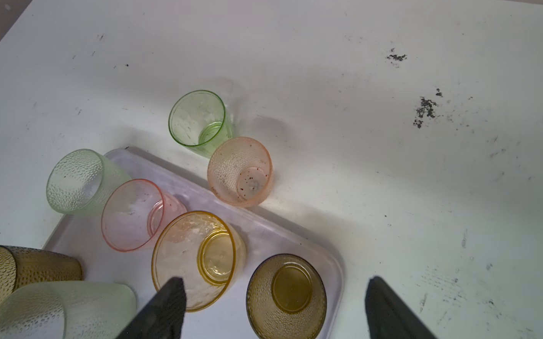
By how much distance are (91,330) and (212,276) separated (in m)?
0.123

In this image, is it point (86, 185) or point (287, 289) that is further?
point (86, 185)

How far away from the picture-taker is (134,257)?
36.0 centimetres

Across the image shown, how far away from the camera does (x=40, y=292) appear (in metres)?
0.244

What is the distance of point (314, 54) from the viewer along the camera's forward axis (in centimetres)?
40.4

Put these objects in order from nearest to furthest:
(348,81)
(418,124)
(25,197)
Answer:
(418,124) < (348,81) < (25,197)

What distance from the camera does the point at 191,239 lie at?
0.317 metres

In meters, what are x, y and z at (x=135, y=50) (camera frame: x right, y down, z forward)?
(-0.251, -0.208, 0.463)

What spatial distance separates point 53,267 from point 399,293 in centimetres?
39.7

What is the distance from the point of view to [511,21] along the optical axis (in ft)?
1.207

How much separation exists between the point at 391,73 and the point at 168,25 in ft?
1.329

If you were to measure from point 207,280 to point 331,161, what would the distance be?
213mm

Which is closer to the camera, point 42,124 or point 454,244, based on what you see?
point 454,244

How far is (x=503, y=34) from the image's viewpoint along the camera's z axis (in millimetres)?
365

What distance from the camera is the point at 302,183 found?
35.4 cm

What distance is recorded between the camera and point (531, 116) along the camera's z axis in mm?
330

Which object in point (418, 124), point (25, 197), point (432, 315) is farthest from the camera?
point (25, 197)

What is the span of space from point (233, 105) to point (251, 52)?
9.8 cm

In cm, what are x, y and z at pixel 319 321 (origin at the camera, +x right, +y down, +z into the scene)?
(4.2, 12.2, 23.7)

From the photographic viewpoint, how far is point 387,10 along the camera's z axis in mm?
406

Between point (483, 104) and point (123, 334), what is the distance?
447 mm

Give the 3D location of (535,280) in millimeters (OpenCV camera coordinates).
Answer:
(288, 112, 288)

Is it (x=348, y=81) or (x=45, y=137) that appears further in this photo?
(x=45, y=137)
